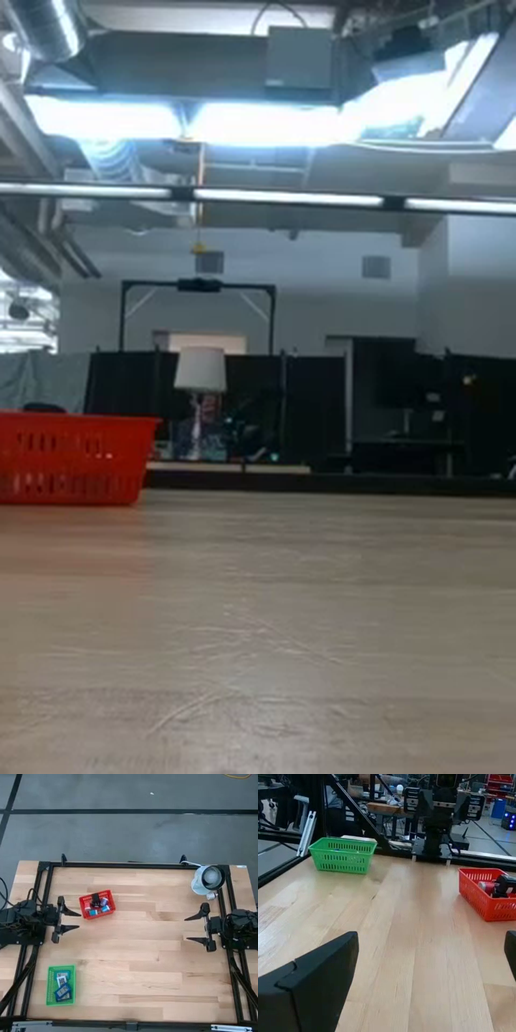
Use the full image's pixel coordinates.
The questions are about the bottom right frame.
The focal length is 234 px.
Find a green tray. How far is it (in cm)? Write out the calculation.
Location: (343, 854)
Edges: (308, 850), (372, 857)
Apparent size = √((372 - 308)² + (857 - 850)²) = 64 px
Real size ≈ 15.2 cm
Depth = focal length × real size / apparent size = 234 × 15.2 / 64 = 55.6 cm
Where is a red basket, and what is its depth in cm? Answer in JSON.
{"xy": [498, 892], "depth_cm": 47.7}
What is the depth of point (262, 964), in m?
0.292
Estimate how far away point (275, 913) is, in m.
0.395
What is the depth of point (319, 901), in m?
0.447
